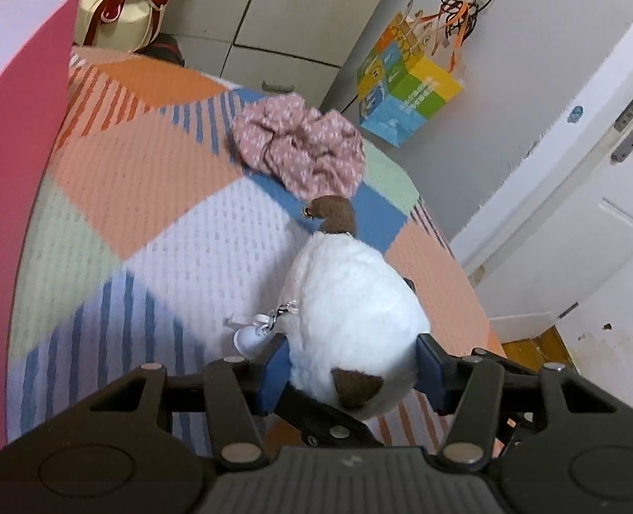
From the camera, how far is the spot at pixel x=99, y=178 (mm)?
230 mm.

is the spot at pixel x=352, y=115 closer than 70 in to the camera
Yes.

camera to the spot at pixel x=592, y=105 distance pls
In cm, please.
47.7 cm.

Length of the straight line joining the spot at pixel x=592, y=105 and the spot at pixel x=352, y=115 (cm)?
68.7 cm.

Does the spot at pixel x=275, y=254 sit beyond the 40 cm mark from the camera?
No.

